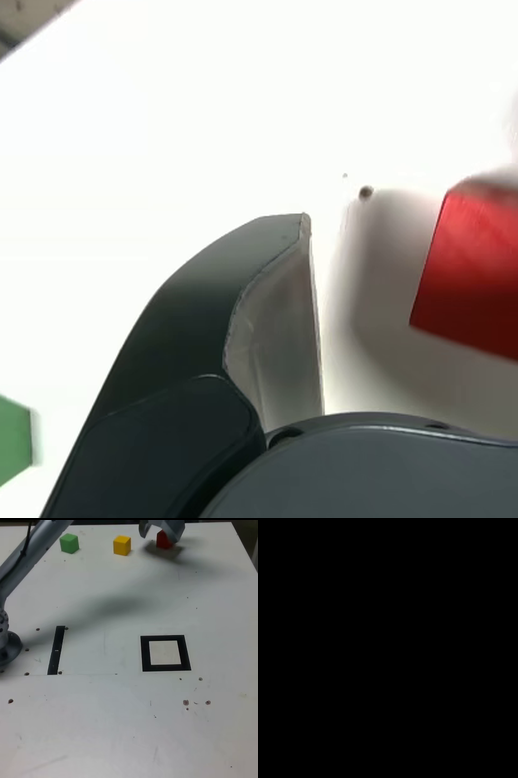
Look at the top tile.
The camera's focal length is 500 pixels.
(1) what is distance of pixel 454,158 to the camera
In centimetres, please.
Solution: around 15.5 centimetres
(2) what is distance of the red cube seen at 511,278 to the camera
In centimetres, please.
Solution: around 11.8 centimetres
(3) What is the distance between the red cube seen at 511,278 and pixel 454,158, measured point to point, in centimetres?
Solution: around 5.3 centimetres
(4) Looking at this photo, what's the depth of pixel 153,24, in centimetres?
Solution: around 19.7 centimetres
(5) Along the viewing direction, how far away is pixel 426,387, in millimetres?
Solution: around 177 millimetres
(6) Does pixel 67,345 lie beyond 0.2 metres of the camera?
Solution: yes
